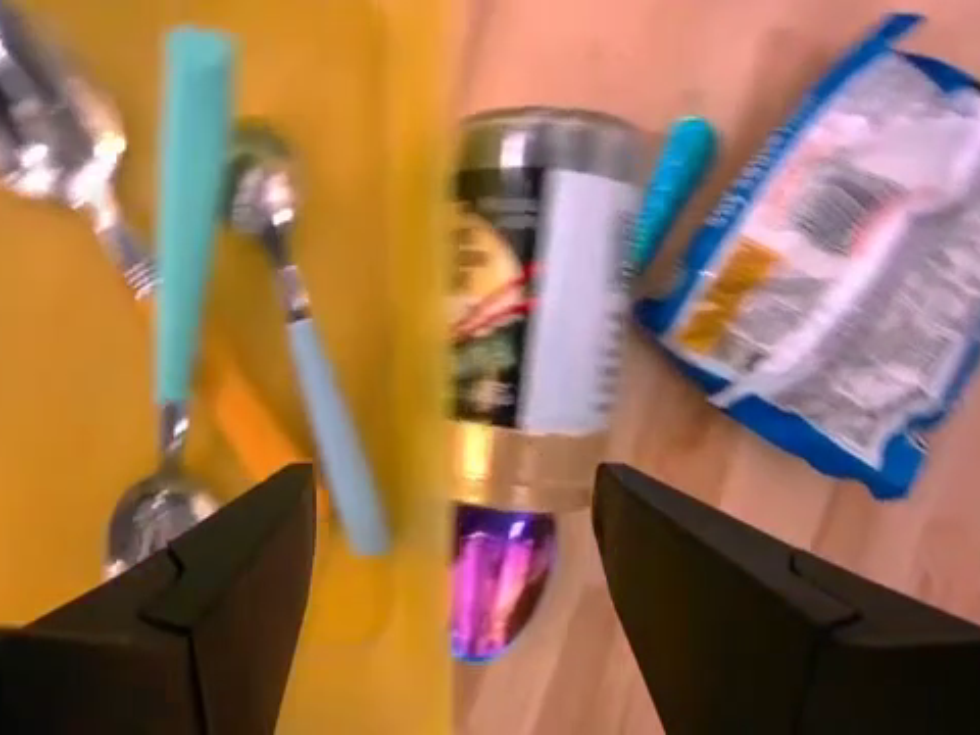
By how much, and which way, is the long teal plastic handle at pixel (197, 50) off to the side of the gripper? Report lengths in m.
Probably 0.068m to the left.
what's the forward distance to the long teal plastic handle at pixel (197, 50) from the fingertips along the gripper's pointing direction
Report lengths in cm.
That'd be 11.0cm.
